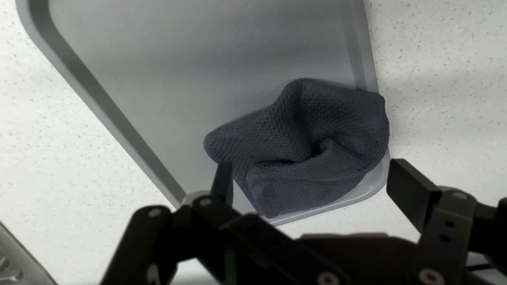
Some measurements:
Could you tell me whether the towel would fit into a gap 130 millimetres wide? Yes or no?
No

